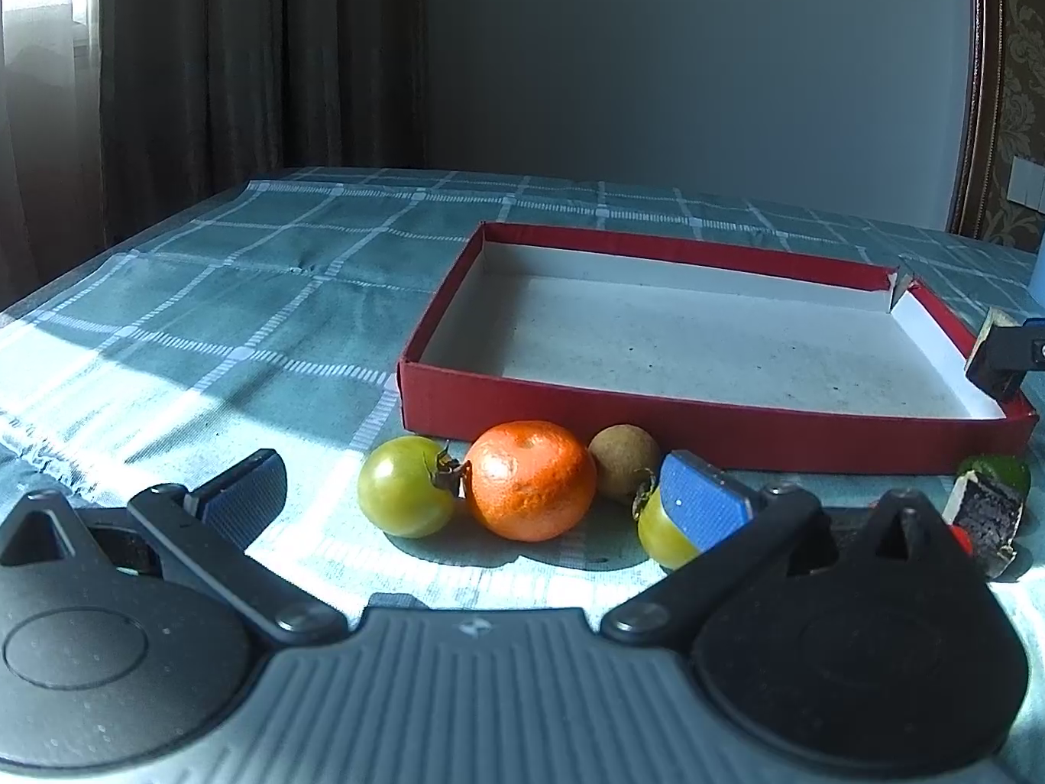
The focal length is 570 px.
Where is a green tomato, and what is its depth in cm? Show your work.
Position in the image: (406, 487)
Opposite edges: (358, 481), (452, 491)
Apparent size = √((452 − 358)² + (491 − 481)²) = 95 px
Physical size ≈ 3.0 cm
Distance from the camera = focal length × physical size ÷ apparent size = 570 × 3.0 ÷ 95 = 18.0 cm
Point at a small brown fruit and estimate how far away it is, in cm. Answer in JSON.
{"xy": [626, 456], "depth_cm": 18.6}
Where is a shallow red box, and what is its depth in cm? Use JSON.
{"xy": [762, 359], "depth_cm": 28.5}
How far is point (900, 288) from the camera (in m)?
0.331
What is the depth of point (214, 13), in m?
0.729
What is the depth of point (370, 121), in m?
1.186
